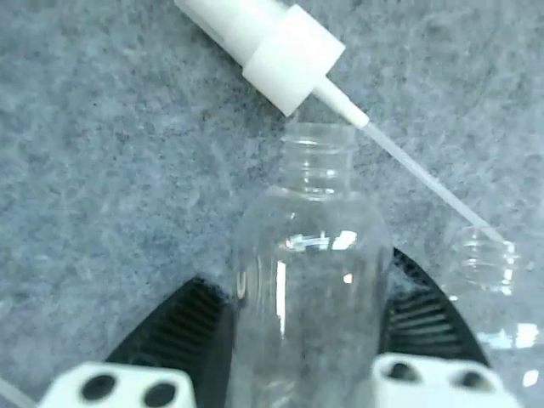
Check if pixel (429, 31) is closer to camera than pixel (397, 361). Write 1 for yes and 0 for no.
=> 0
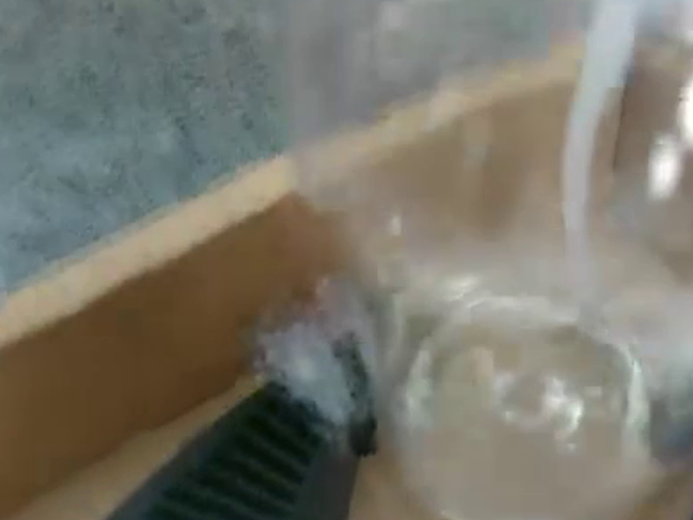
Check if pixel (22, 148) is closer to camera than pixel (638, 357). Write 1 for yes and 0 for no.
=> 0
